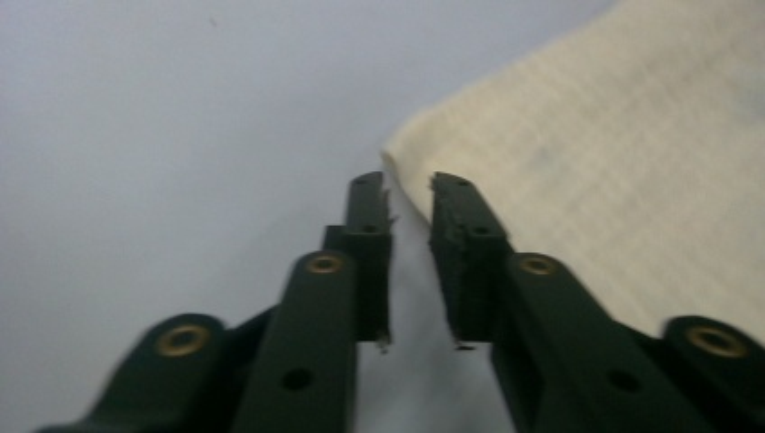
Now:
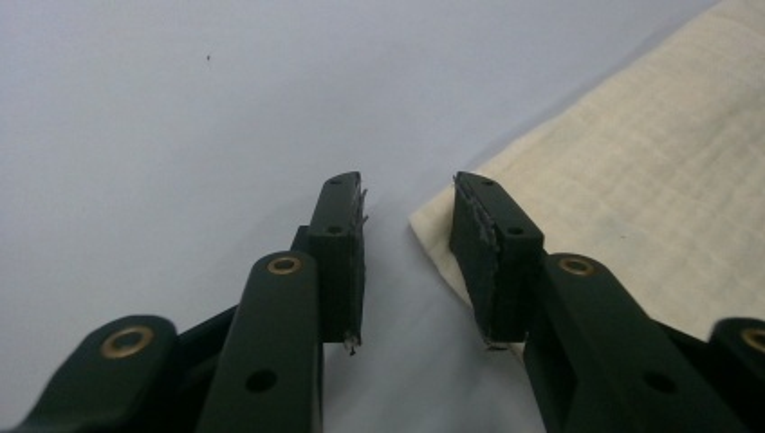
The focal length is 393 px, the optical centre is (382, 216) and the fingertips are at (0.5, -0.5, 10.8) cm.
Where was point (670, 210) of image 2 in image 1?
[592, 145]
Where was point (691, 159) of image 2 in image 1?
[614, 105]
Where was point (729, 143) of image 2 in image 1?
[647, 95]
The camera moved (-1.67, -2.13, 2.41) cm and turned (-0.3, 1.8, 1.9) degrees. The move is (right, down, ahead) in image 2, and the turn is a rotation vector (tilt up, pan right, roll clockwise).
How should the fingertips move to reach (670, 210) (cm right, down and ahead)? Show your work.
Match in image 1: (592, 145)
Lens distortion: small
With the camera's turn undone = (592, 145) rotated by (0.3, -1.8, -1.9) degrees = (574, 137)
Parallax in x = 574 − 670 = -96 px
Pixels from centre = 574 − 382 = 192 px
Depth = (focal length × move right − pixels from centre × move ahead) / parallax = (393 × (-1.67) − 192 × 2.41) / (-96) = (-656.31 − 462.72) / (-96) = -1119.03 / (-96) = 11.7 cm
Right of the camera = (x − centre x) × depth / focal length = (670 − 382) × 11.7 / 393 = 8.6 cm
Down from the camera = (y − centre y) × depth / focal length = (210 − 216) × 11.7 / 393 = -0.2 cm
Offset = (right, down, depth) − fingertips = (8.6, -0.2, 11.7) − (0.5, -0.5, 10.8) = (8.1, 0.3, 0.9) cm
Between the fingers? no
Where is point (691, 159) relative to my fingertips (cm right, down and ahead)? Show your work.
Match in image 1: (614, 105)
Lens distortion: small
With the camera's turn undone = (614, 105) rotated by (0.3, -1.8, -1.9) degrees = (594, 97)
Parallax in x = 594 − 691 = -97 px
Pixels from centre = 594 − 382 = 212 px
Depth = (focal length × move right − pixels from centre × move ahead) / parallax = (393 × (-1.67) − 212 × 2.41) / (-97) = (-656.31 − 510.92) / (-97) = -1167.23 / (-97) = 12.0 cm
Right of the camera = (x − centre x) × depth / focal length = (691 − 382) × 12.0 / 393 = 9.4 cm
Down from the camera = (y − centre y) × depth / focal length = (159 − 216) × 12.0 / 393 = -1.7 cm
Offset = (right, down, depth) − fingertips = (9.4, -1.7, 12.0) − (0.5, -0.5, 10.8) = (8.9, -1.2, 1.2) cm
Between the fingers? no
